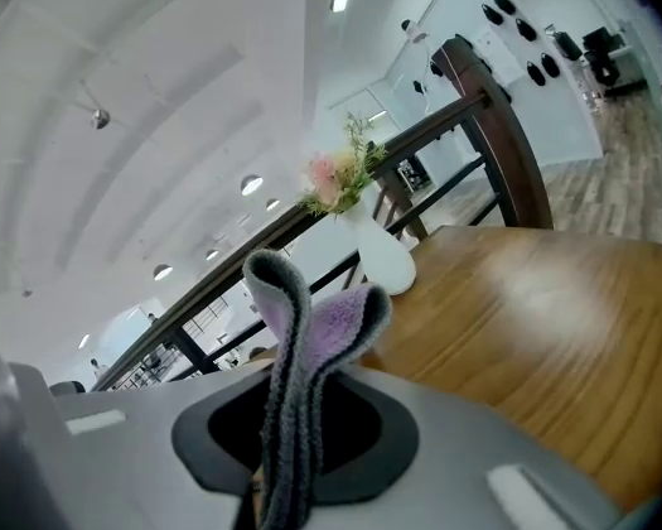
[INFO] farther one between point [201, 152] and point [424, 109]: point [201, 152]
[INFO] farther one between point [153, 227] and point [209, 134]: point [153, 227]
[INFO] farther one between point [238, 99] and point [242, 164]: point [242, 164]
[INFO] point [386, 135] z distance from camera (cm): 321
